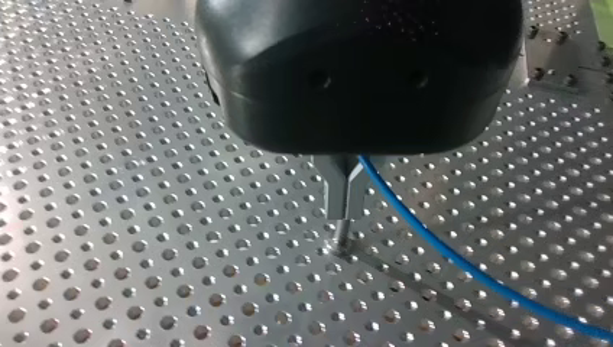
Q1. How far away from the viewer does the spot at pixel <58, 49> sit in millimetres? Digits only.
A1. 402

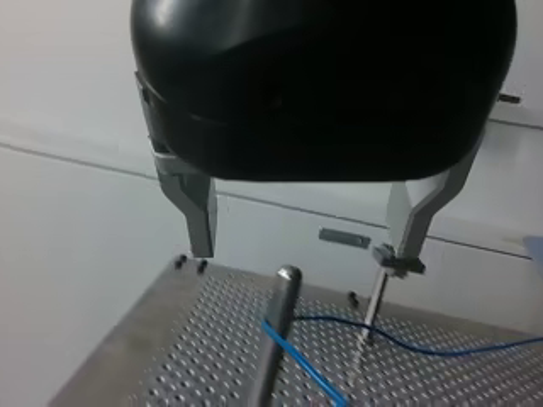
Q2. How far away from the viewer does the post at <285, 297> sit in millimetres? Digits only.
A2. 225

